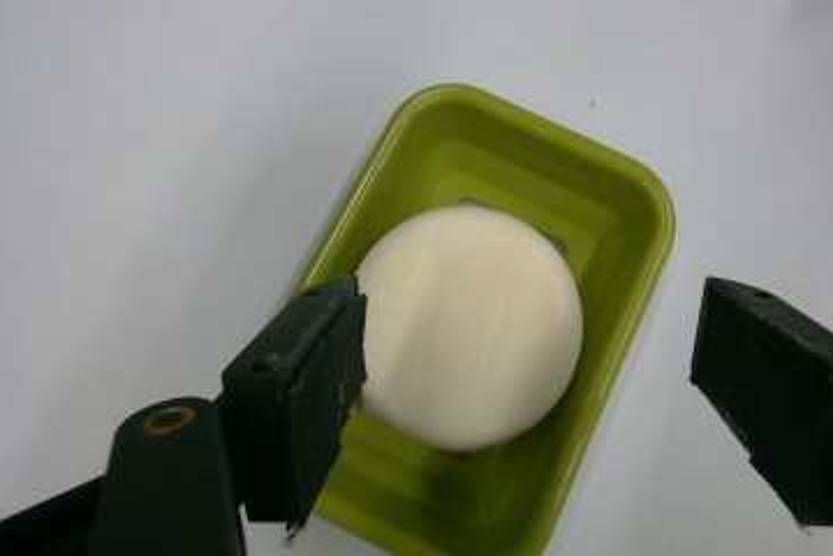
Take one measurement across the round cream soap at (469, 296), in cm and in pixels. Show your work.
Physical size ≈ 6.4 cm
Edge pixels: (465, 204), (477, 447)
Apparent size = sqrt((477 - 465)^2 + (447 - 204)^2) = 243 px
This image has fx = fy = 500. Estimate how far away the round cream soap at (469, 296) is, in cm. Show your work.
Depth = focal length * physical size / apparent size = 500 * 6.4 / 243 = 13.2 cm
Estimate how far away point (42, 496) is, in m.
0.160
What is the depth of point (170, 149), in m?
0.188
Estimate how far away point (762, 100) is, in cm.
20.0
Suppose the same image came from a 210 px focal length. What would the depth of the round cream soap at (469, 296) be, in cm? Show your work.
Depth = focal length * physical size / apparent size = 210 * 6.4 / 243 = 5.5 cm
